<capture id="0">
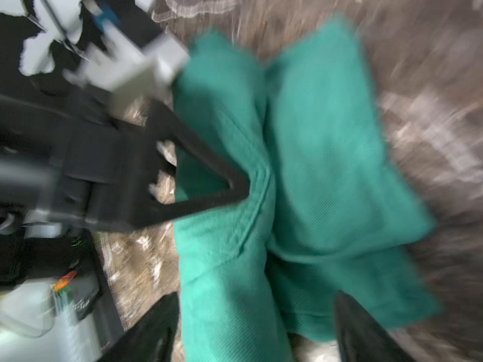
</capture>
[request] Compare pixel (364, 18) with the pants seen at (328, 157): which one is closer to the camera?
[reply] pants seen at (328, 157)
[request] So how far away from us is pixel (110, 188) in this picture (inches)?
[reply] 4.2
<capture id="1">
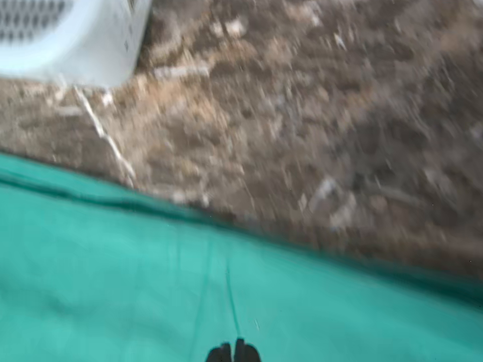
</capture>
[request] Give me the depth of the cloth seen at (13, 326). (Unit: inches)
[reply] 8.4
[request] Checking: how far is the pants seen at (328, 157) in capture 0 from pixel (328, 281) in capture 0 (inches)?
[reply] 3.4
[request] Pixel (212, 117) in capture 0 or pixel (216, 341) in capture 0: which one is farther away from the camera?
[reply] pixel (212, 117) in capture 0
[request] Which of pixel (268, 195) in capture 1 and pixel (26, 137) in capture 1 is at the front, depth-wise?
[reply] pixel (268, 195) in capture 1
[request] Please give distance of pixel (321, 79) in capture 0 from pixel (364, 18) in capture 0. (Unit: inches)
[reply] 3.0
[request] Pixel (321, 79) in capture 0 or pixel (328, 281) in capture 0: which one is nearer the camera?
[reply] pixel (328, 281) in capture 0
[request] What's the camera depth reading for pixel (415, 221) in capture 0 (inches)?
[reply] 5.1
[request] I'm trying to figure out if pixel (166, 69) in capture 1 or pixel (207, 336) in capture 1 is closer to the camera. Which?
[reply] pixel (207, 336) in capture 1
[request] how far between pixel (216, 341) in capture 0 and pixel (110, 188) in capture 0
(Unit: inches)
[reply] 3.9
